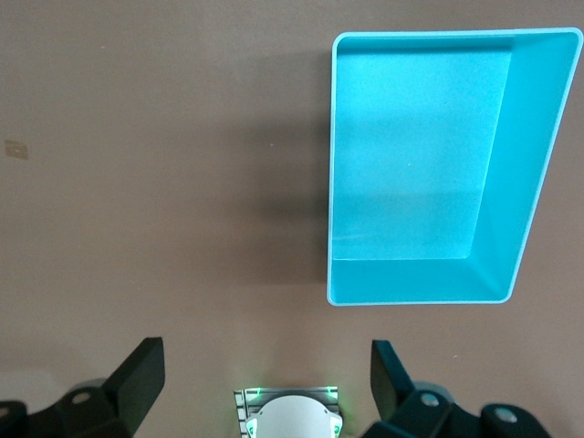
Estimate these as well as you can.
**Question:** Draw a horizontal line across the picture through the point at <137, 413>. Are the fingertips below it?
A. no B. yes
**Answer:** A

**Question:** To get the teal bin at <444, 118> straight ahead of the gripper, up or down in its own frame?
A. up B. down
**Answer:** A

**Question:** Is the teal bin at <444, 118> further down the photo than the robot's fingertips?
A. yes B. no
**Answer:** B

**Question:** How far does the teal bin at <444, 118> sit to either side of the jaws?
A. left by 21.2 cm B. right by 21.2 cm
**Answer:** B

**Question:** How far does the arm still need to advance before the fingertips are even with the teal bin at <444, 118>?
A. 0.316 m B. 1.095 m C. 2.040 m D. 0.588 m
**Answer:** A

